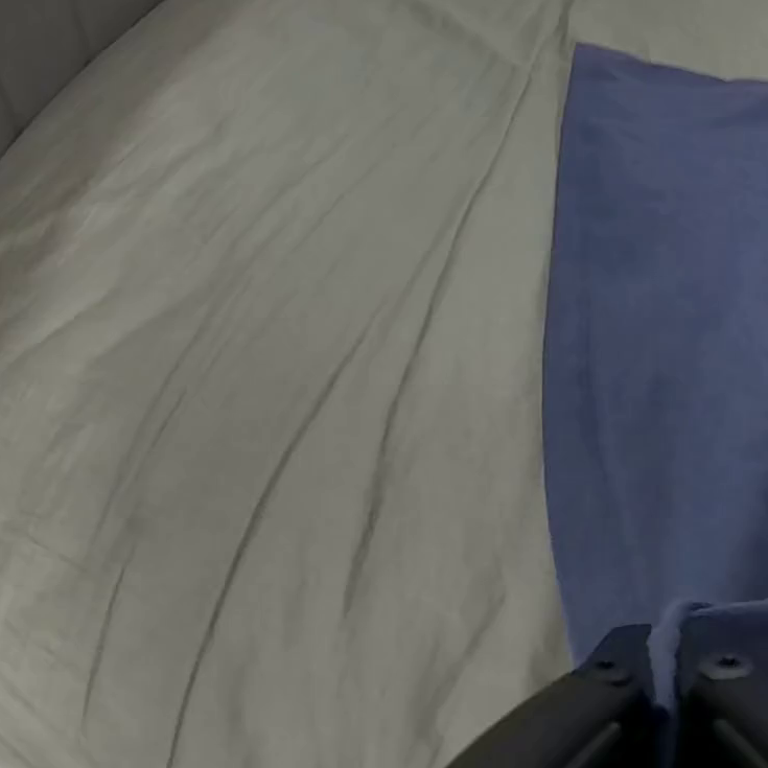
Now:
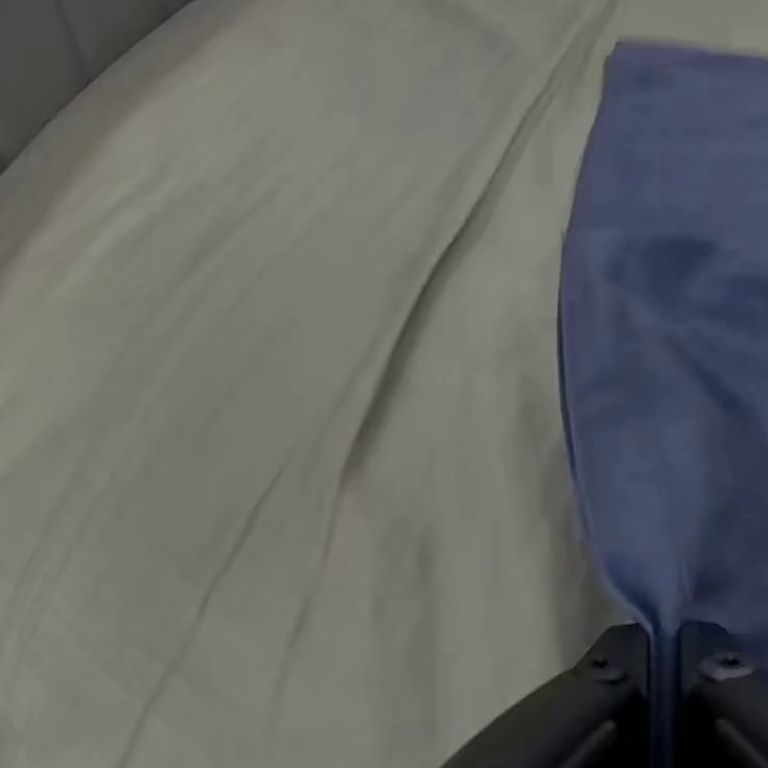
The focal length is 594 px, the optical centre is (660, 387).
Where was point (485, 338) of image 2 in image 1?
[505, 238]
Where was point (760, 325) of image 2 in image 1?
[664, 232]
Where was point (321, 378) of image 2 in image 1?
[402, 261]
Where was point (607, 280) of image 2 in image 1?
[575, 207]
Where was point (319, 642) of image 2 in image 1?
[421, 394]
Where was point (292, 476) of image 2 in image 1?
[392, 313]
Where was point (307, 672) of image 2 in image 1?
[414, 410]
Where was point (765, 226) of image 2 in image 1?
[668, 179]
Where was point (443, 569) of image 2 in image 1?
[495, 351]
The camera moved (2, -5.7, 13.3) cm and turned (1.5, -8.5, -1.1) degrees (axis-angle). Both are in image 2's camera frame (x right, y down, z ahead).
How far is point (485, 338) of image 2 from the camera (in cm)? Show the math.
In image 1: (505, 238)
Lens distortion: small
Corrected for the turn = (505, 238) rotated by (-1.5, 8.5, 1.1) degrees = (600, 256)
Parallax in x = 600 - 485 = 115 px
Pixels from centre = 600 - 660 = -60 px
Depth = (focal length * move right - pixels from centre * move ahead) / parallax = (594 * 2 - (-60) * 13.3) / 115 = (1188 - (-798)) / 115 = 1986 / 115 = 17.3 cm
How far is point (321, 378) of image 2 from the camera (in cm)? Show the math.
In image 1: (402, 261)
Lens distortion: too large to triangulate
Depth by eye ≈ 17.0 cm
